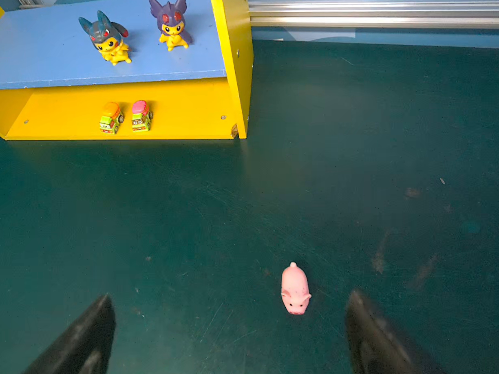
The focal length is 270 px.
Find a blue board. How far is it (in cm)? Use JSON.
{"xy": [40, 53], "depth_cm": 46.5}
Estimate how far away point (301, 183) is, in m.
0.412
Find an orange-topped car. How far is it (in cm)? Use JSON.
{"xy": [111, 117], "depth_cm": 50.3}
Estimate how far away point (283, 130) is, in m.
0.469
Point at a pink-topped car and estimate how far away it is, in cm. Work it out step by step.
Position in the image: (142, 116)
Edges: (142, 100), (142, 130)
Span in pixels = 130 − 100 = 30 px
True span ≈ 5.2 cm
Depth = focal length × true span ÷ span in pixels = 270 × 5.2 ÷ 30 = 46.8 cm
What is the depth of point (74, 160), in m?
0.517
